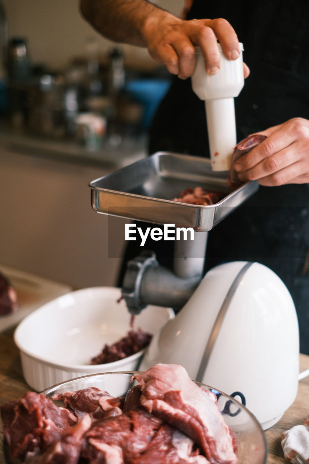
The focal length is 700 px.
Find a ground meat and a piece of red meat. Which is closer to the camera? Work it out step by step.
Ground meat: pixel (123, 347), depth ~ 90.6 cm
Piece of red meat: pixel (92, 402), depth ~ 68.8 cm
Depths: 68.8 < 90.6
Closer: piece of red meat
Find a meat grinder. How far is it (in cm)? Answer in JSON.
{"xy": [231, 294], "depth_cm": 79.1}
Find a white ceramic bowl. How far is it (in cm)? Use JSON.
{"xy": [79, 335], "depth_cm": 99.5}
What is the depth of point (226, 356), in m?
0.78
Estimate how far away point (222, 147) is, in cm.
84.1
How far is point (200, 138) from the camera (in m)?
1.15
